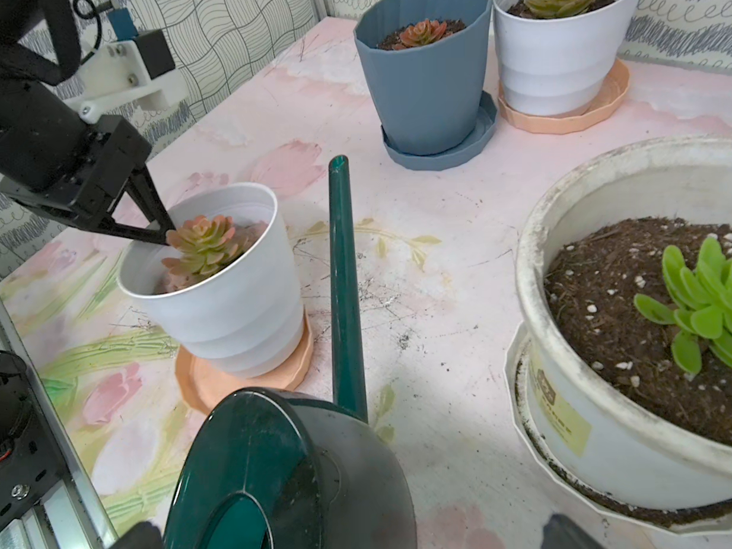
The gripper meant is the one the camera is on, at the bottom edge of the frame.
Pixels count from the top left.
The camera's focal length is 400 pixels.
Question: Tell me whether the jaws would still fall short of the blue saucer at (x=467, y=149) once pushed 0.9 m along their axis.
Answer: No.

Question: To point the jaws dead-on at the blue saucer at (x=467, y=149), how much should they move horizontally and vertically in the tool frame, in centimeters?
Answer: The gripper should go 13.0 cm to the right and 4.0 cm up.

